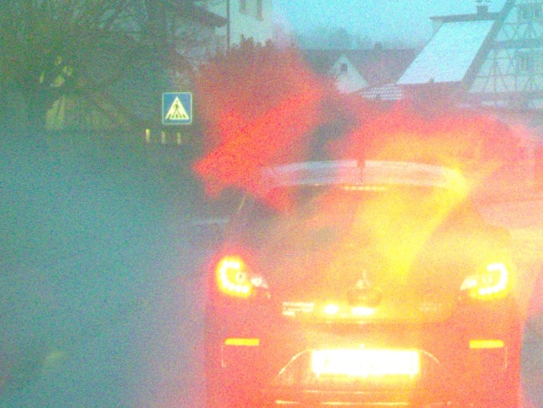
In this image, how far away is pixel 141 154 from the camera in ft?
166

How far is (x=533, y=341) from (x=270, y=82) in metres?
40.6

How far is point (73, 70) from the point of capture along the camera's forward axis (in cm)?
4304

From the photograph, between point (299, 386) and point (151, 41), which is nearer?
point (299, 386)

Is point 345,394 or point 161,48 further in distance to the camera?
point 161,48

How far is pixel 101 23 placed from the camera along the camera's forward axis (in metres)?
41.5

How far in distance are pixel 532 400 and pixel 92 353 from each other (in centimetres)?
210

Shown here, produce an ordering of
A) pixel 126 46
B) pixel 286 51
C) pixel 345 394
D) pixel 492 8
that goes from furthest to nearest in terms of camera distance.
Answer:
1. pixel 286 51
2. pixel 126 46
3. pixel 492 8
4. pixel 345 394

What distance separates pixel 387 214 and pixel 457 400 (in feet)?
3.08

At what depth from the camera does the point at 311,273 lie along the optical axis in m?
10.1

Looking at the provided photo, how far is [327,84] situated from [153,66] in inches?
420

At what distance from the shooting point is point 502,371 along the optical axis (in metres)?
10.1

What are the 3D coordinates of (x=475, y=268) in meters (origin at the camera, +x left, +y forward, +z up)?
(-0.98, 10.17, -0.31)

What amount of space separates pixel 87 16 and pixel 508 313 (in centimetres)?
3301

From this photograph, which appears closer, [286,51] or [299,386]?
[299,386]

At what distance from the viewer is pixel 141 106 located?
5052 cm

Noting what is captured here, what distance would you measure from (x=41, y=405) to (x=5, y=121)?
42336mm

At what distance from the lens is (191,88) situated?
50533mm

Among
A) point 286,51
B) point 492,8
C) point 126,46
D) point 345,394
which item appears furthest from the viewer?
point 286,51

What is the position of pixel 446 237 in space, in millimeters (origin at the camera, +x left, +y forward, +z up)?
(-837, 10138, -161)

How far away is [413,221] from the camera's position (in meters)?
10.1

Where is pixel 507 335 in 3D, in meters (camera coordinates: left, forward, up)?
(-1.12, 10.10, -0.62)

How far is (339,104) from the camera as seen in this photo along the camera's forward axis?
59403mm
